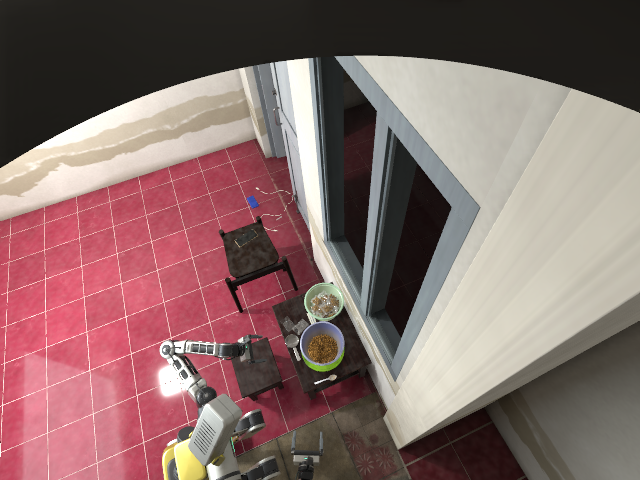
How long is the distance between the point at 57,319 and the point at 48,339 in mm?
152

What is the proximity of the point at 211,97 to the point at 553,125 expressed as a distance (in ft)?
10.71

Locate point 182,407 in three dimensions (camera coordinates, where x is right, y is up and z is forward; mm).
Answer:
(-890, -1085, 2469)

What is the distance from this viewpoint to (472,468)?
7.085ft

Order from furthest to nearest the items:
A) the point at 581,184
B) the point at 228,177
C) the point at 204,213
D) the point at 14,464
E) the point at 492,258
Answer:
the point at 228,177
the point at 204,213
the point at 14,464
the point at 492,258
the point at 581,184

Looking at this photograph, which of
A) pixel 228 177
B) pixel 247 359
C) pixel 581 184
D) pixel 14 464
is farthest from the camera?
pixel 228 177

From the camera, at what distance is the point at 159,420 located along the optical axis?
2.44 metres

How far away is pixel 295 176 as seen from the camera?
112.29 inches

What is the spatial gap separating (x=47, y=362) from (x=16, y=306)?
0.60 m

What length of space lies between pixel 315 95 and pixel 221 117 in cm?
232.4

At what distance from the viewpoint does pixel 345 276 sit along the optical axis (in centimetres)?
208.6

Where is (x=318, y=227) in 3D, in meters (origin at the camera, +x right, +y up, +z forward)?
(-0.009, 0.076, 2.317)

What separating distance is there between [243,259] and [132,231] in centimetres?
133.6

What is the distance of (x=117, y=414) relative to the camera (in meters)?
2.47

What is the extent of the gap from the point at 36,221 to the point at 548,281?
4017mm

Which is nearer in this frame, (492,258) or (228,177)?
(492,258)

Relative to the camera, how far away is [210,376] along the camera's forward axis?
256.6cm

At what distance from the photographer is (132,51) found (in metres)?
0.02

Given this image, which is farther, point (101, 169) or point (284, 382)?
point (101, 169)

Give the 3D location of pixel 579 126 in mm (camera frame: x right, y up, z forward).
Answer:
(273, 120, 402)

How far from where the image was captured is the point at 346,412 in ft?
7.87

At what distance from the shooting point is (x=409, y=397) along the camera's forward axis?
1.53m

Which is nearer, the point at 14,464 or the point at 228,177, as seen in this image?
the point at 14,464
